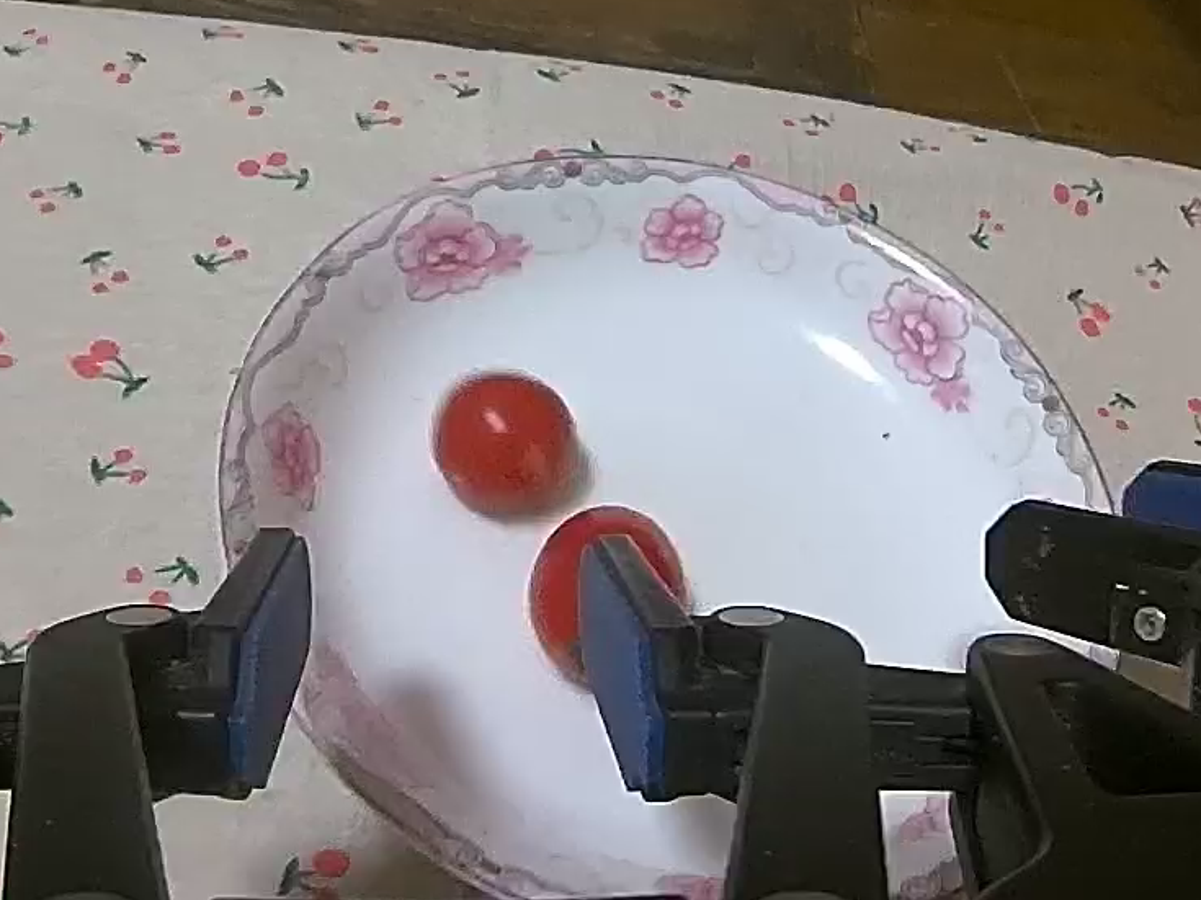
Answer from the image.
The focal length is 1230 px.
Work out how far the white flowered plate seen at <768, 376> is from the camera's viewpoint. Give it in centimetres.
28.8 centimetres, roughly.

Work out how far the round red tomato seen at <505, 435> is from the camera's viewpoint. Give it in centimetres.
24.3 centimetres, roughly.

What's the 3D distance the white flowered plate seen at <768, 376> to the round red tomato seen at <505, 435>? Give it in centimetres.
Roughly 7.9 centimetres.

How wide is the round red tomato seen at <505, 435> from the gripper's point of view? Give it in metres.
About 0.029 metres across.

